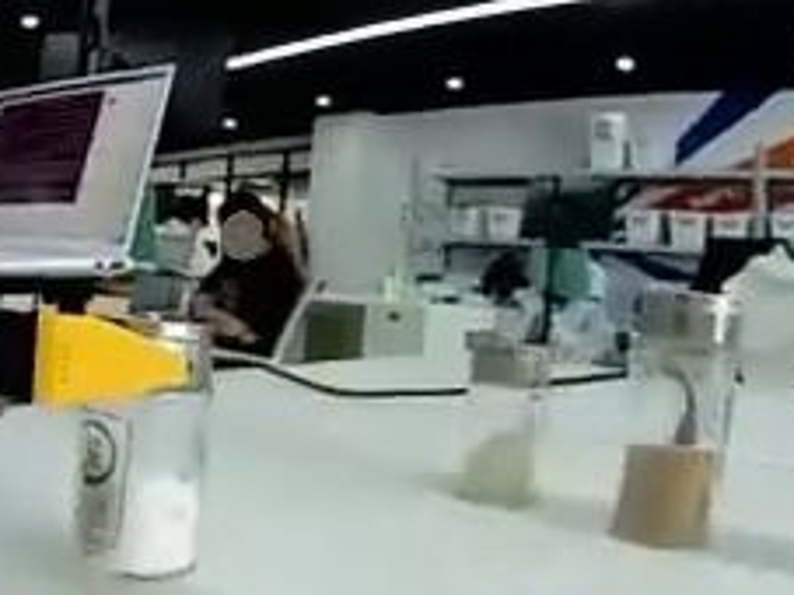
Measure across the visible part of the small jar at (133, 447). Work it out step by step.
True size ~ 4.8 cm
Endpoints: (83, 443), (205, 453)
Size in the image = sqrt((205 - 83)**2 + (453 - 443)**2) = 122 px
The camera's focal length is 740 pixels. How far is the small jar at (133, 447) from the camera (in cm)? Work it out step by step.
Depth = focal length * true size / size in the image = 740 * 4.8 / 122 = 29.1 cm
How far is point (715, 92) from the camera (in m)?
4.76
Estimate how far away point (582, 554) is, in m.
0.31
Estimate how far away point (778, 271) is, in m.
1.11
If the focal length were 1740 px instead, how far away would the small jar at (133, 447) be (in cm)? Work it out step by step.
Depth = focal length * true size / size in the image = 1740 * 4.8 / 122 = 68.5 cm
